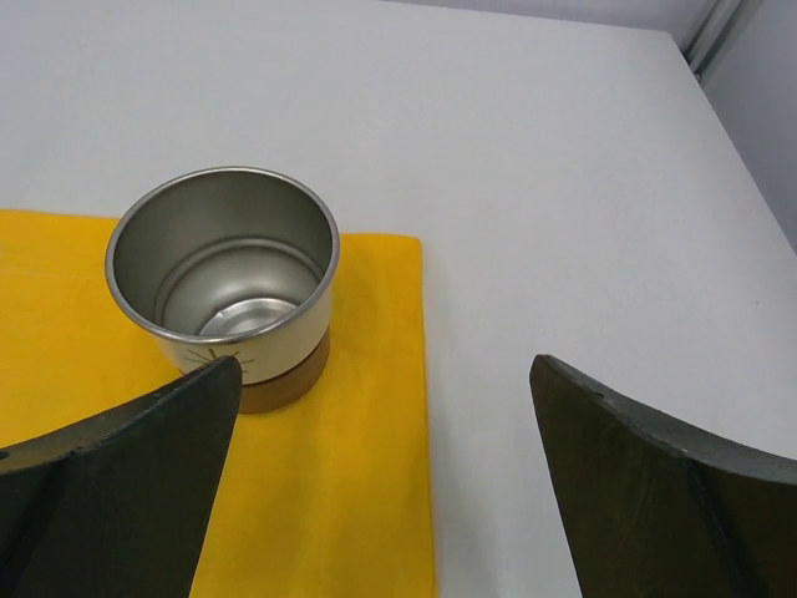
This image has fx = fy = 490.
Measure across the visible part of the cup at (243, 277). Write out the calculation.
Actual span ≈ 9.5 cm
Opposite edges: (156, 188), (325, 361)
Apparent span = √((325 - 156)² + (361 - 188)²) = 242 px
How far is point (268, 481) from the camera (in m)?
0.202
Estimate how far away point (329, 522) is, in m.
0.195
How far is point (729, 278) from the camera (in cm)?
29.3
